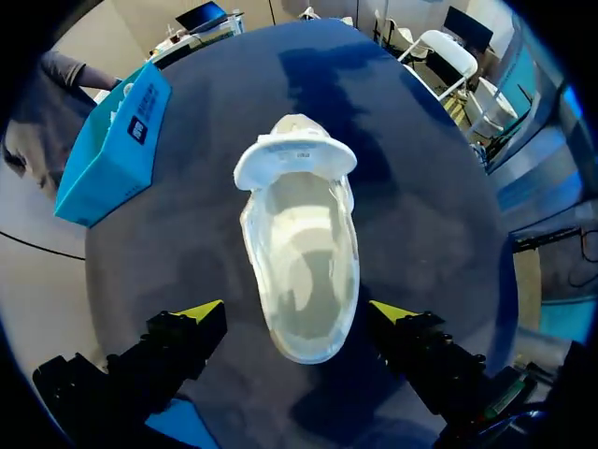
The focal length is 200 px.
- depth of the surface at (x=146, y=264)
I need it in inches. Leave out the unit.
= 10.6
- Does the surface at (x=143, y=186) sit beyond the 5 in mark from the camera? Write 1 for yes and 0 for no.
= 1
- Pick the farther one: the surface at (x=145, y=159) or the surface at (x=302, y=372).
= surface at (x=145, y=159)
- How far is the surface at (x=200, y=163) from me, looking through this camera? I need it in inches. Leave out the unit.
= 11.8
